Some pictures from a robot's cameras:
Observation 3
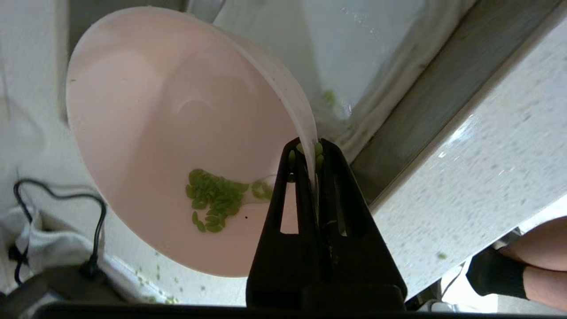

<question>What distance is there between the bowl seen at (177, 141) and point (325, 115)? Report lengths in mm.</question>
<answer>326</answer>
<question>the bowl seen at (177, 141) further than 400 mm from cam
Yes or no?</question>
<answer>No.</answer>
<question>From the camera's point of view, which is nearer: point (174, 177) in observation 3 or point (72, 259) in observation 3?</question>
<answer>point (174, 177) in observation 3</answer>
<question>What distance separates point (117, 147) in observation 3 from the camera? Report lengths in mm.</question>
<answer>165</answer>
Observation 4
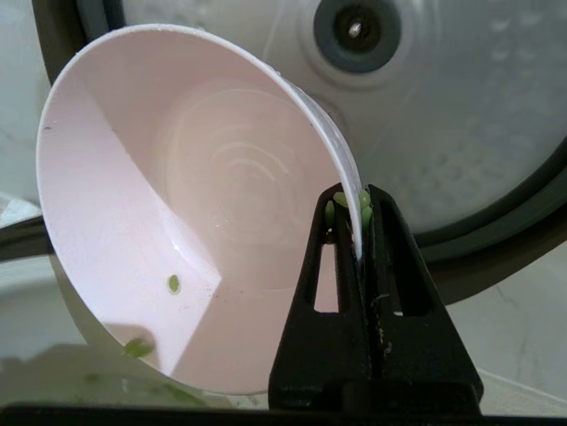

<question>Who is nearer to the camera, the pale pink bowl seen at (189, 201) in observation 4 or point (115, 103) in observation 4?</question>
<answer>point (115, 103) in observation 4</answer>
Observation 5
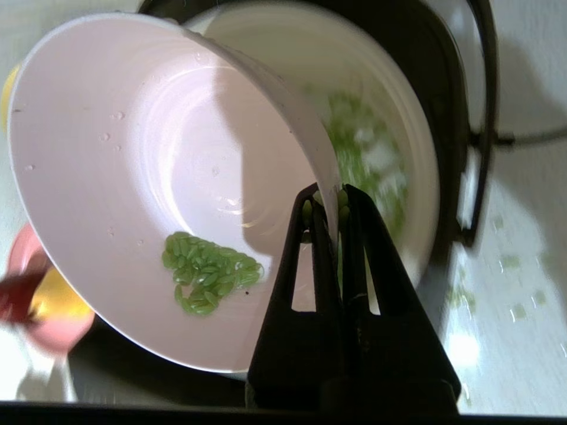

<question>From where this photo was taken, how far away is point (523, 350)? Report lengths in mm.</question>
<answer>337</answer>
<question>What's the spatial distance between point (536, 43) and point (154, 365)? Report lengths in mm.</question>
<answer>402</answer>
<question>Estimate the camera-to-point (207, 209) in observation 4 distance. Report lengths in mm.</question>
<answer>184</answer>
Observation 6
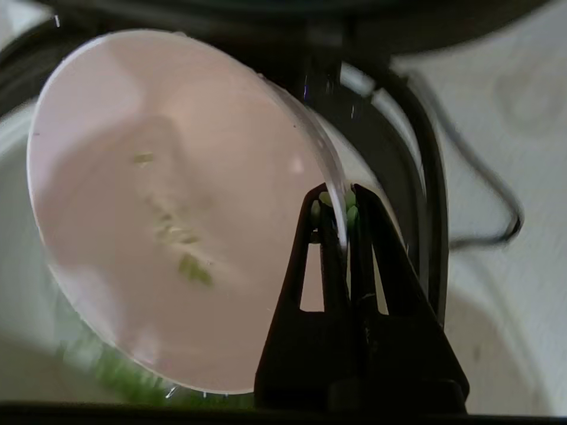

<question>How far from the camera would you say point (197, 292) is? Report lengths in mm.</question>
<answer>187</answer>
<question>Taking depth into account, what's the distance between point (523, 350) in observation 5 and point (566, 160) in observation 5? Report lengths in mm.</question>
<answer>176</answer>
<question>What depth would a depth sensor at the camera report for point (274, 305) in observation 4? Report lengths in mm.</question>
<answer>178</answer>
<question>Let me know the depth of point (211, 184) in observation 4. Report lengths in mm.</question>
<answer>179</answer>
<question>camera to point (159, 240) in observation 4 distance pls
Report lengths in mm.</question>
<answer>186</answer>
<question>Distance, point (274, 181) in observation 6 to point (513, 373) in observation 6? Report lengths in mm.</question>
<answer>320</answer>
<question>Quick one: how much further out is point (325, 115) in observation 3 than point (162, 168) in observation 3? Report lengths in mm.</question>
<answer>291</answer>
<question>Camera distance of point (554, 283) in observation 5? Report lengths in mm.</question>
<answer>329</answer>
